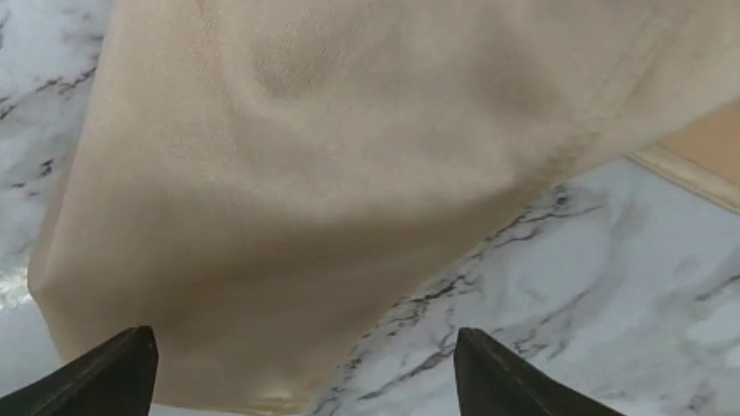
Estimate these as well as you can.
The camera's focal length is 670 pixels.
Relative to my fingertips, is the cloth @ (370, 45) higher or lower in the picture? Higher
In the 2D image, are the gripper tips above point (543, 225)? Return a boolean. False
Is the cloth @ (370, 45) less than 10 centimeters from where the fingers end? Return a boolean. True
